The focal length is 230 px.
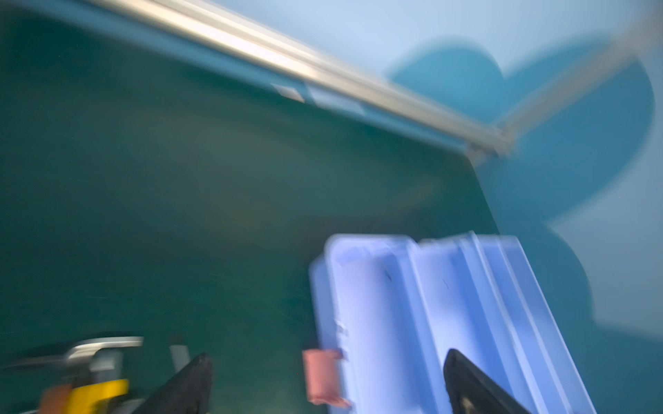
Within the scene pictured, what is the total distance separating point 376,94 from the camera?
1.342 feet

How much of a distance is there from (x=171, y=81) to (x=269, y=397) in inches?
15.19

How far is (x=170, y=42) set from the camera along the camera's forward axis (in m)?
0.32

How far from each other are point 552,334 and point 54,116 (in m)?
0.64

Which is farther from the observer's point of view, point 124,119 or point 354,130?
point 354,130

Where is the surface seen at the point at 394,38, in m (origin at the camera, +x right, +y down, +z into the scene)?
(0.109, -0.274, 0.374)

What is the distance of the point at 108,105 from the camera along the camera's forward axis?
0.27 metres

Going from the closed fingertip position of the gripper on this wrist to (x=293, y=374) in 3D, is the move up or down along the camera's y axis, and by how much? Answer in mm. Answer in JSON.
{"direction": "down", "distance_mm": 108}

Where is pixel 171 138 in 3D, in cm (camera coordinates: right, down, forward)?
(-19.3, -9.4, 28.6)

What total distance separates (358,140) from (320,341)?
0.34 meters

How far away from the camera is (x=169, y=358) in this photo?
21.3 cm

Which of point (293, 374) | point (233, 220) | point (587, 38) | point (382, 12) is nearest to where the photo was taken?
point (293, 374)

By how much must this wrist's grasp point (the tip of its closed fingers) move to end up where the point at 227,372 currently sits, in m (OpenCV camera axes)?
(-0.099, 0.090, 0.135)

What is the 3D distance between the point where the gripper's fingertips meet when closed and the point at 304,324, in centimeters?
20.0

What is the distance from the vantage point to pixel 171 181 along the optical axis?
0.27 m

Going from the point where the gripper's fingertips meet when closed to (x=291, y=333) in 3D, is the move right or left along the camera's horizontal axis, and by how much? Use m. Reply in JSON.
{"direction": "left", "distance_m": 0.041}

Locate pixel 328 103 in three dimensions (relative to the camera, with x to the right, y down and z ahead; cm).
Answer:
(0.2, -21.1, 44.7)

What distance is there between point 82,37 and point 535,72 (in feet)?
2.45

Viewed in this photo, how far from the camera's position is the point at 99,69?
276 millimetres

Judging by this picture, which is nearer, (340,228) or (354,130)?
(340,228)

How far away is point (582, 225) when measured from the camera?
0.49 metres

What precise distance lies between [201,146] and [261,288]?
7.40 inches

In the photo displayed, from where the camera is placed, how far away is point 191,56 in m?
0.34

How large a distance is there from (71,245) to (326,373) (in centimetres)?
26.5

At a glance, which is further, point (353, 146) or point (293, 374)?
point (353, 146)

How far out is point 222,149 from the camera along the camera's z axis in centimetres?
31.2

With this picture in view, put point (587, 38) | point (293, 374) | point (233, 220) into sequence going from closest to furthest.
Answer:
point (293, 374) < point (233, 220) < point (587, 38)
